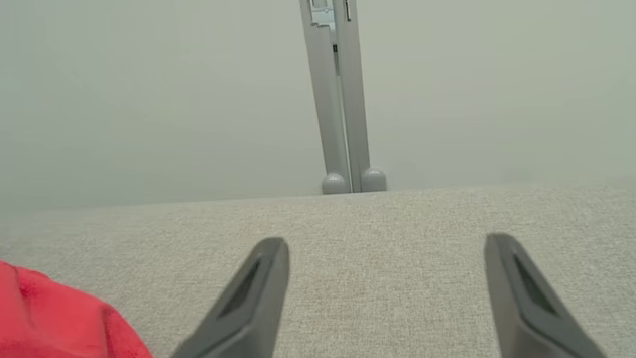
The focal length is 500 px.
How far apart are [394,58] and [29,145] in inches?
20.87

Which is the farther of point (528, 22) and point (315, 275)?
point (528, 22)

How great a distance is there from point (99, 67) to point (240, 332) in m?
0.69

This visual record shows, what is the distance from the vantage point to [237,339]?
3.25 inches

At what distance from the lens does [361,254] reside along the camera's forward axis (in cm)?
35.0

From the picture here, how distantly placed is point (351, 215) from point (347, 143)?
32.6 centimetres

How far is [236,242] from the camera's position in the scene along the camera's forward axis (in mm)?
387

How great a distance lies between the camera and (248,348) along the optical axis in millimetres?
84

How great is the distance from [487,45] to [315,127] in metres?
0.25

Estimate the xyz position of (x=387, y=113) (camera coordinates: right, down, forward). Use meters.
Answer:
(0.095, -0.087, 0.669)

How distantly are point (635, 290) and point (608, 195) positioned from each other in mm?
134

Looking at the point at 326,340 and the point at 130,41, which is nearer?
the point at 326,340

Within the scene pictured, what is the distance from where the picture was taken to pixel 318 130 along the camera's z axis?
0.70m

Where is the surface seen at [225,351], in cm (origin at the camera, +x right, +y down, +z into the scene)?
(-1.5, 2.8, 8.1)

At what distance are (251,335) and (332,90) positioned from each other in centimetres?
60.7

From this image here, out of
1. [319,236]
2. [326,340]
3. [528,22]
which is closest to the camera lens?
[326,340]

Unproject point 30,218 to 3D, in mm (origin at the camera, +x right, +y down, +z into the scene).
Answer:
(-264, 37, 483)

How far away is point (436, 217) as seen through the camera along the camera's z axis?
38.4 centimetres

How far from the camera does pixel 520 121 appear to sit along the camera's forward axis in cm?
63.8

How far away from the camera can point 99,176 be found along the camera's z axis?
76.5 centimetres

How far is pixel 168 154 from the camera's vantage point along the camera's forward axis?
2.436 ft

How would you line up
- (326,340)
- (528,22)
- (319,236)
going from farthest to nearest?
(528,22) > (319,236) > (326,340)

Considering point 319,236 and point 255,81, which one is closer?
point 319,236
